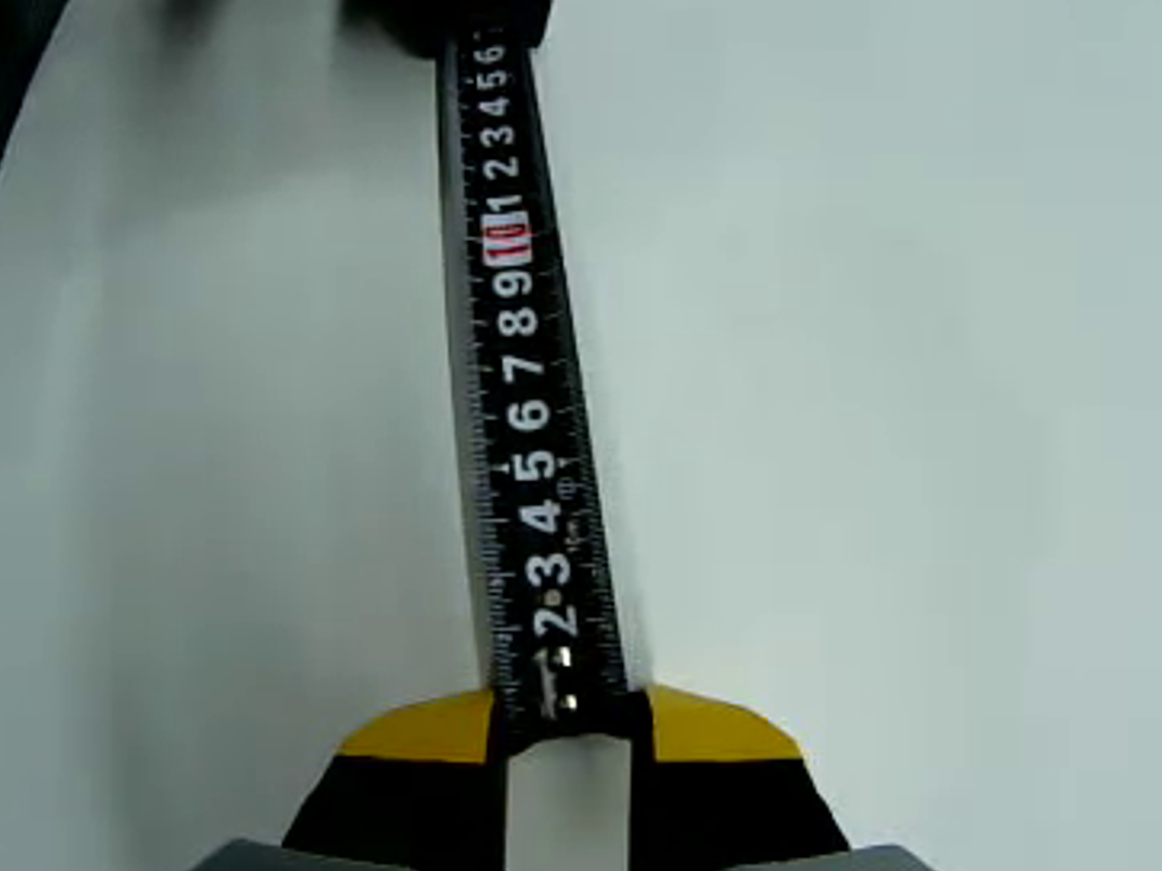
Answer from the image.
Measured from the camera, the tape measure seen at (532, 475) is 0.122 m away.
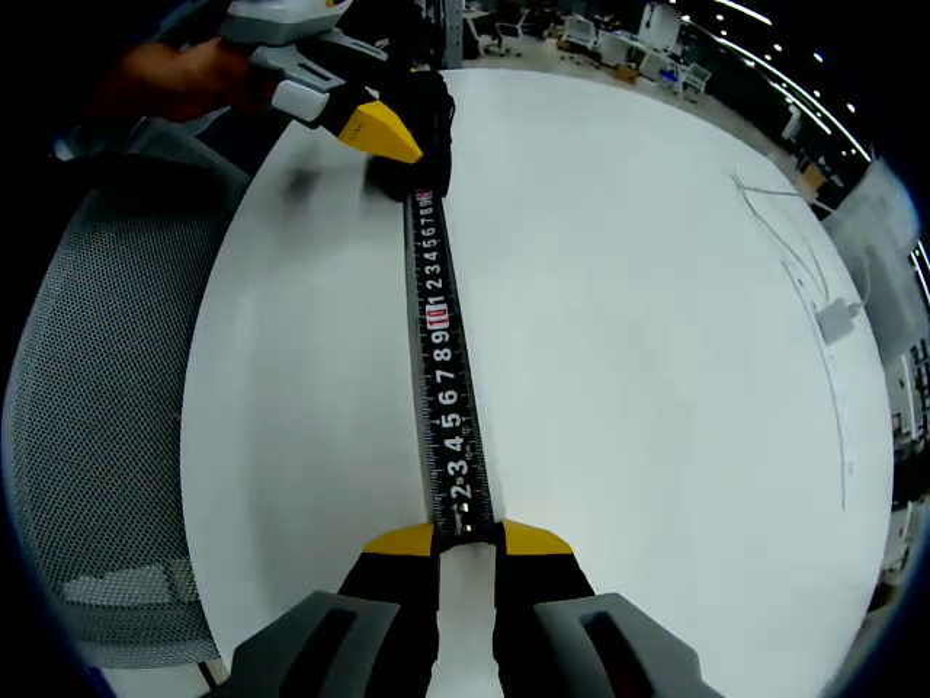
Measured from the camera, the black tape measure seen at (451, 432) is 0.121 m away.
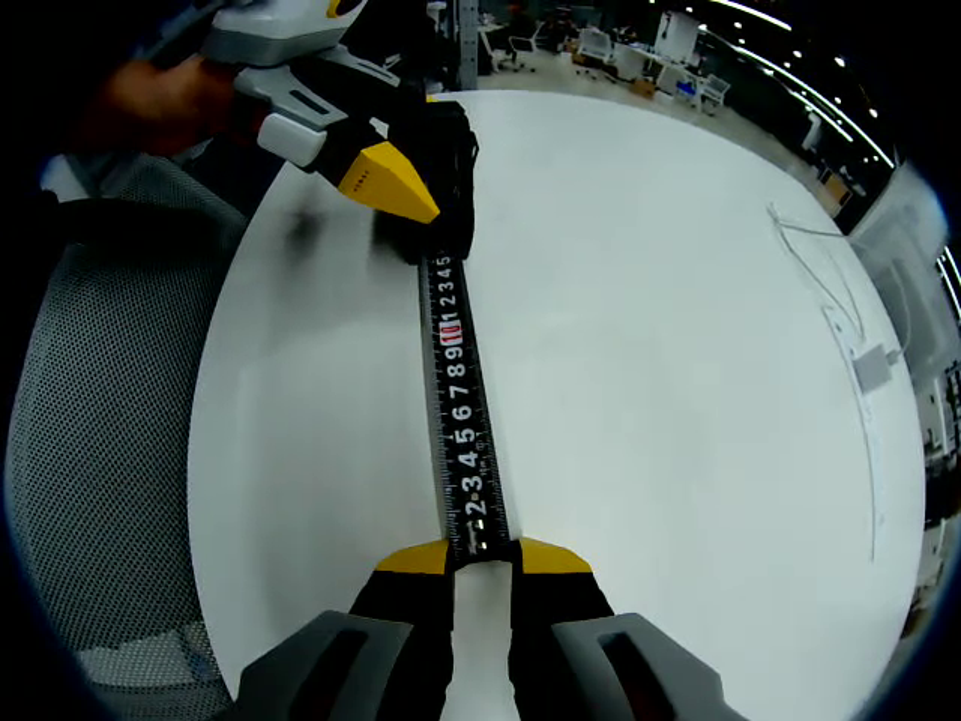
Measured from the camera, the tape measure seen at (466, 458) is 0.120 m away.
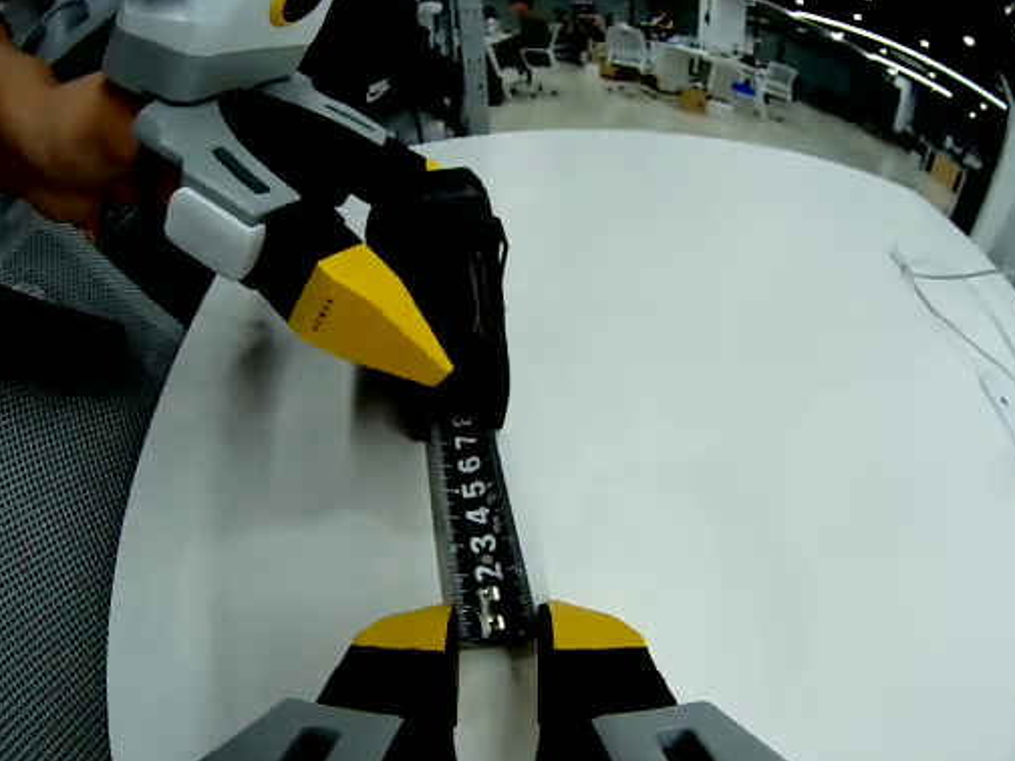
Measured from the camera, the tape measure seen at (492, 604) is 0.109 m away.
